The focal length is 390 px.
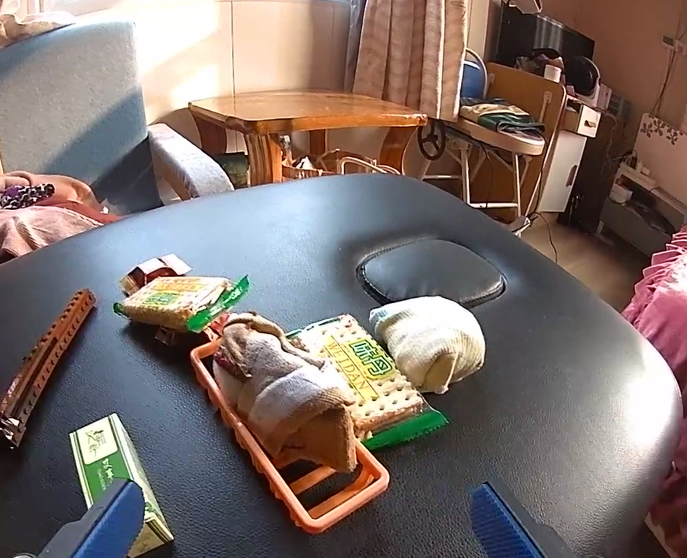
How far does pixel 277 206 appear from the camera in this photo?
1.564 ft

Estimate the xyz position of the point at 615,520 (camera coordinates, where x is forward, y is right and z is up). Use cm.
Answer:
(17.4, 18.4, -14.0)

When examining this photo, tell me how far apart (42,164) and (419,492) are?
0.999 m

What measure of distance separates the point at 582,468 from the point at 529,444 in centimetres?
4.5

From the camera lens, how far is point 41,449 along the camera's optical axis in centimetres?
17.8

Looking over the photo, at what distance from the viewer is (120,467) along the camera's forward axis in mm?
149

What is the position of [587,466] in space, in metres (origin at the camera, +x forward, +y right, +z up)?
(0.210, 0.172, -0.116)

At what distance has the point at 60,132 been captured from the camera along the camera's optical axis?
716 millimetres

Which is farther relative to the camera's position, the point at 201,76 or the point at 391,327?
the point at 201,76

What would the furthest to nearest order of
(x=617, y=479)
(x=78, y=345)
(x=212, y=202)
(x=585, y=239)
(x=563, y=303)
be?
1. (x=585, y=239)
2. (x=212, y=202)
3. (x=563, y=303)
4. (x=78, y=345)
5. (x=617, y=479)

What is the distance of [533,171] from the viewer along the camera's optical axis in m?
1.692

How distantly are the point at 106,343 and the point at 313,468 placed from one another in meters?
0.190

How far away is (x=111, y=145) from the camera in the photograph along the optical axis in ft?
2.638

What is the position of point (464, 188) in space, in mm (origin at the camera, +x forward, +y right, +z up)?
(1602, 511, 402)

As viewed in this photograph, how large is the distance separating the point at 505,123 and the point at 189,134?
3.751 feet

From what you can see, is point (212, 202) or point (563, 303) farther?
point (212, 202)

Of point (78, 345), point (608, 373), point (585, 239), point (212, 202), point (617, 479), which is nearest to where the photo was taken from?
point (617, 479)

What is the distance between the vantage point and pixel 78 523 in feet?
0.215

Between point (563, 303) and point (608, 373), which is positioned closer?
point (608, 373)

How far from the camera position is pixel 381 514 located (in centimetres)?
17.7

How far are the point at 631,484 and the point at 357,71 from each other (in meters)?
1.490

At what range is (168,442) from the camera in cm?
19.9

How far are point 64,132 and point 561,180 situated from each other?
2.063m
